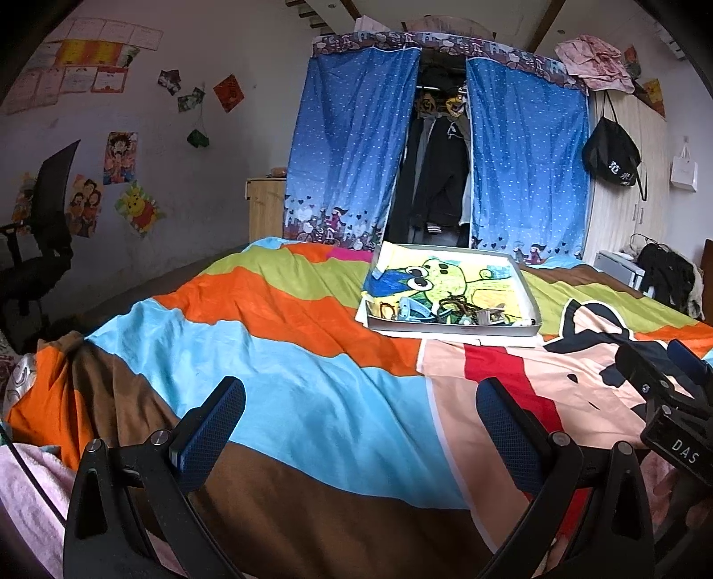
The colourful striped bedspread at (276, 312) closer than 30 centimeters to the lens? (Y/N)
=> N
Please give distance of the colourful striped bedspread at (276, 312) from the shallow grey tray at (455, 331). (in cm) Leave out the unit.
=> 33.2
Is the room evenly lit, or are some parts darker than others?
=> The lighting is uneven, with the middle of the view brighter and the corners and left side darker.
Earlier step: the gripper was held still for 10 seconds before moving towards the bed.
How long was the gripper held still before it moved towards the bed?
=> It was held still for 10 seconds.
the shallow grey tray at (455, 331) further from lens than the spot at pixel (161, 357)
(Y/N)
=> Y
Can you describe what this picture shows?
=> A wide view of a bedroom shows a bed with a colourful striped cover and a shallow tray of small items on it, blue curtains in front of hanging clothes, and black gripper jaws in the foreground.
The spot at pixel (507, 264) and the spot at pixel (265, 87): how much farther off is the second one (cm)? Leave out the unit.
=> 155.1
